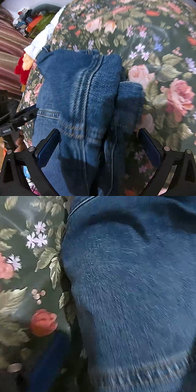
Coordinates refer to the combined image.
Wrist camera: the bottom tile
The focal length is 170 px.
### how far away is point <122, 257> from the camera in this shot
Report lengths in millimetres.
~113 millimetres

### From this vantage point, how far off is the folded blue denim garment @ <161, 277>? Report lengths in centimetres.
~10.3 centimetres

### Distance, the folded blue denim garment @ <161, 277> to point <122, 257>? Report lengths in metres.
~0.029 metres

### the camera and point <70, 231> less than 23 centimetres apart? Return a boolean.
True

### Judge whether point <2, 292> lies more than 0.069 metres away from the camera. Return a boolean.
True

